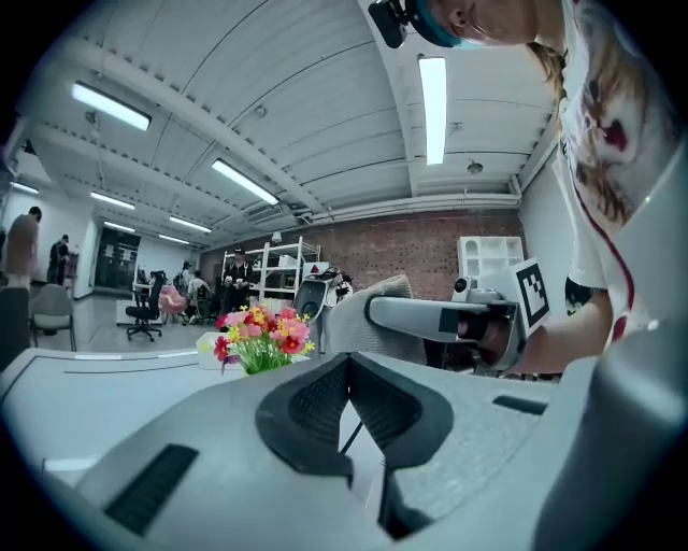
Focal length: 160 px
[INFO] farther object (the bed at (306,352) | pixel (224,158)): Not found
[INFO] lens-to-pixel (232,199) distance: 317 cm
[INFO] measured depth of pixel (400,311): 13 cm
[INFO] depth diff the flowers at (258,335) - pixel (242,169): -204 cm
